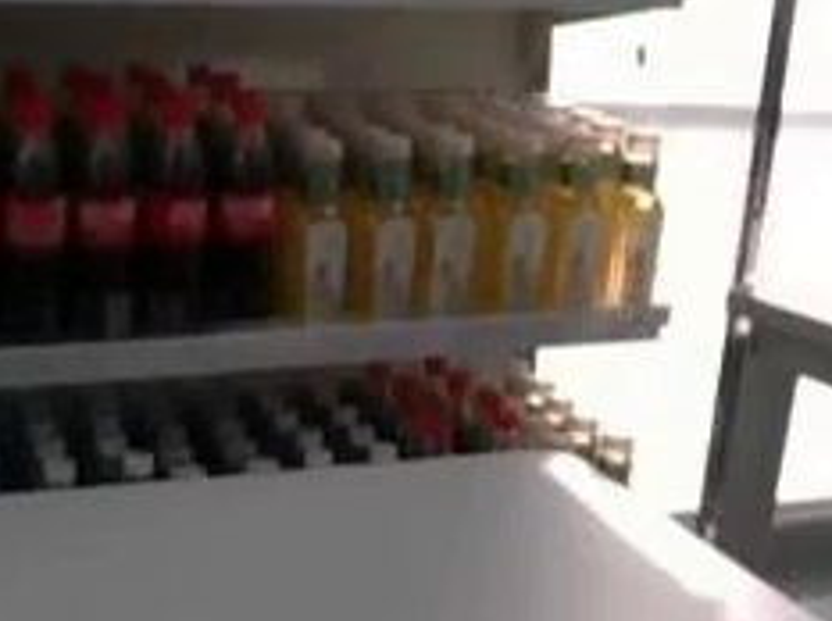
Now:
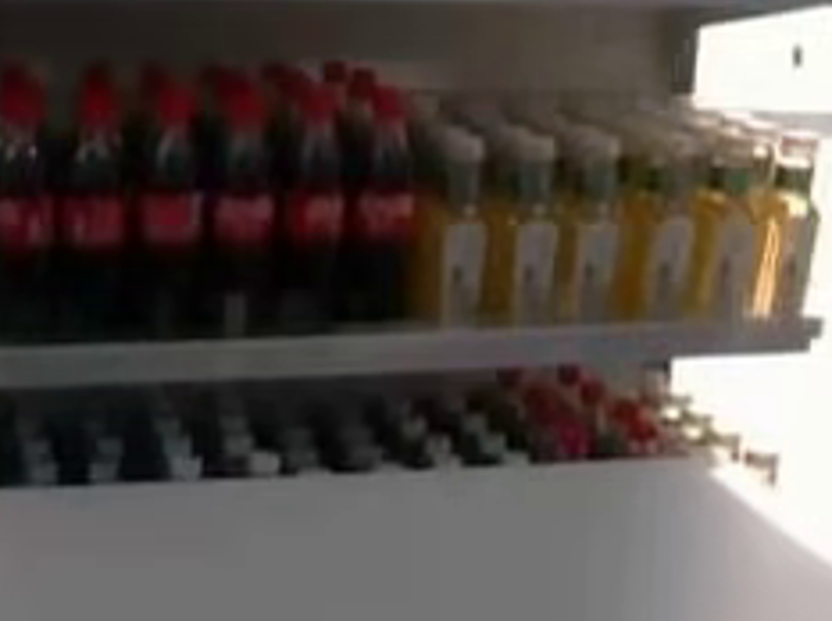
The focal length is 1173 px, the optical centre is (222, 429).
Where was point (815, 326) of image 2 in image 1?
[663, 314]
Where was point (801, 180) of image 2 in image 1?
[646, 174]
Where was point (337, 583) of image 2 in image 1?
[181, 584]
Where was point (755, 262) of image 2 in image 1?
[605, 254]
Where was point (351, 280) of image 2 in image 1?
[218, 279]
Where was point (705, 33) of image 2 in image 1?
[555, 34]
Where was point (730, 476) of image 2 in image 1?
[563, 464]
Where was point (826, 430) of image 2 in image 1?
[675, 413]
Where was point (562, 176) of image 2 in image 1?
[418, 174]
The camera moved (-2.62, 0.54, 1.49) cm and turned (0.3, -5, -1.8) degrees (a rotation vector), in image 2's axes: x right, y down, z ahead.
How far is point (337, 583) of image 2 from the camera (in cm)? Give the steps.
Match in image 1: (181, 584)
Lens distortion: small
Without the rotation = (181, 584) rotated by (-0.3, 5, 1.8) degrees = (278, 591)
Parallax in x = 278 - 337 = -59 px
Pixels from centre = 278 - 222 = 56 px
Depth = (focal length * move right - pixels from centre * move ahead) / parallax = (1173 * (-2.62) - 56 * 1.49) / (-59) = (-3073.26 - 83.44) / (-59) = -3156.7 / (-59) = 53.5 cm
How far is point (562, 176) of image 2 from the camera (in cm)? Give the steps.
Match in image 1: (418, 174)
Lens distortion: small
Without the rotation = (418, 174) rotated by (-0.3, 5, 1.8) degrees = (533, 184)
Parallax in x = 533 - 562 = -29 px
Pixels from centre = 533 - 222 = 311 px
Depth = (focal length * move right - pixels from centre * move ahead) / parallax = (1173 * (-2.62) - 311 * 1.49) / (-29) = (-3073.26 - 463.39) / (-29) = -3536.65 / (-29) = 122.0 cm
